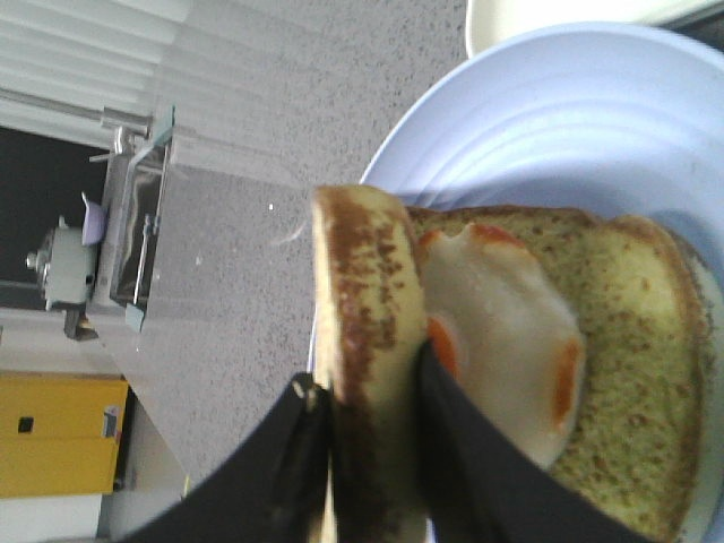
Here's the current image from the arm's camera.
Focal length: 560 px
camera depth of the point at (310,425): 0.092 metres
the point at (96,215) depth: 1.708 metres
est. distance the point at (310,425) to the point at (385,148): 0.164 metres
